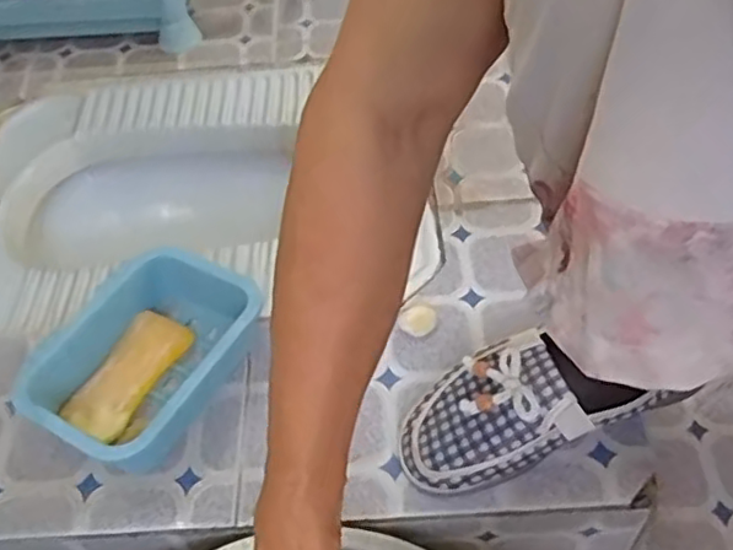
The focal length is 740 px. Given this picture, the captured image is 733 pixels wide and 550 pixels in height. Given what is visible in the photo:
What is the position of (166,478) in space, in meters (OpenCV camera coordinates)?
(-0.148, 0.150, 0.546)

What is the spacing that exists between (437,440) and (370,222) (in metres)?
0.218

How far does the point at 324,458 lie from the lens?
1.175 feet

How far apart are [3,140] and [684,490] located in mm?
783

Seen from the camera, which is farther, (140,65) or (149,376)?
(140,65)

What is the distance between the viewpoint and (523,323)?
0.612m

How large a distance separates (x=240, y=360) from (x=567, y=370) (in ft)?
0.846

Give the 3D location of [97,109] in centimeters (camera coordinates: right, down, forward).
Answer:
(-31.6, -19.4, 86.5)

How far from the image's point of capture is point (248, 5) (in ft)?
3.221

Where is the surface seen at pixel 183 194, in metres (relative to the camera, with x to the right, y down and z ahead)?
(-0.208, -0.091, 0.837)

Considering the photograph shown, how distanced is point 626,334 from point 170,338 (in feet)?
1.508

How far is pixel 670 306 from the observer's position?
0.729 ft

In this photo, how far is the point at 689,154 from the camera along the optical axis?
0.637 ft

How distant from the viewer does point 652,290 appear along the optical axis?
8.61 inches

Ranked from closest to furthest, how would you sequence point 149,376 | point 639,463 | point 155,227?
point 639,463
point 149,376
point 155,227

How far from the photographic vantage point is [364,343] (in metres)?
0.366

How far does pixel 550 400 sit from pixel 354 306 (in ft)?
0.664

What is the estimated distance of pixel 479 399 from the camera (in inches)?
19.92

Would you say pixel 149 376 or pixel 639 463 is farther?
pixel 149 376

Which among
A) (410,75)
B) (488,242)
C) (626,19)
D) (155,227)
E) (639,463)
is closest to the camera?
(626,19)

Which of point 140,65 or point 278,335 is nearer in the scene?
point 278,335

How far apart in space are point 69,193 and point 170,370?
0.315 meters

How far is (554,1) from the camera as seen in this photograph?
0.667 feet
